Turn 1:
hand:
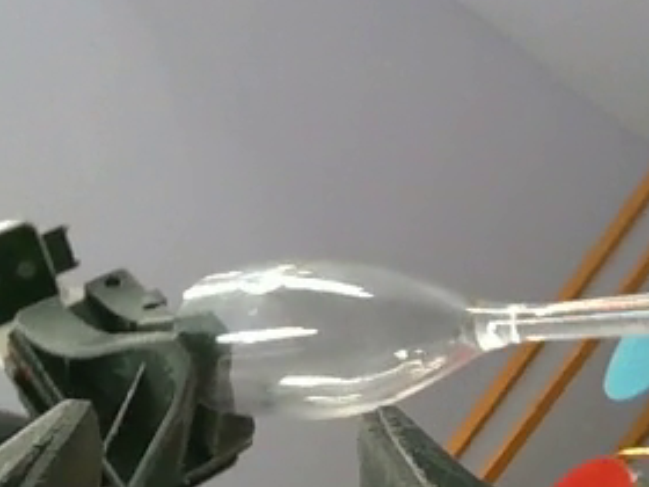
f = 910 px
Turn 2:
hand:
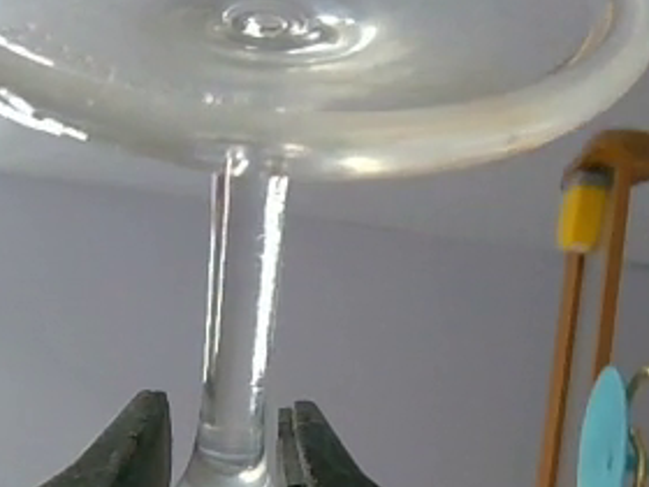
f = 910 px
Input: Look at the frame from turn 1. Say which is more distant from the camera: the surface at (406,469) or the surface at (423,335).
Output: the surface at (423,335)
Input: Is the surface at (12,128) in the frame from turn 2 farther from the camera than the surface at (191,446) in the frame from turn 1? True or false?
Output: true
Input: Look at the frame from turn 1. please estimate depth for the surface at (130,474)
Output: about 34.0 cm
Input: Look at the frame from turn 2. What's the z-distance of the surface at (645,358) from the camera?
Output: about 91.8 cm
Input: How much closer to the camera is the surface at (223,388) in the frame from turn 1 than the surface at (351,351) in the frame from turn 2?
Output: 59.4 cm
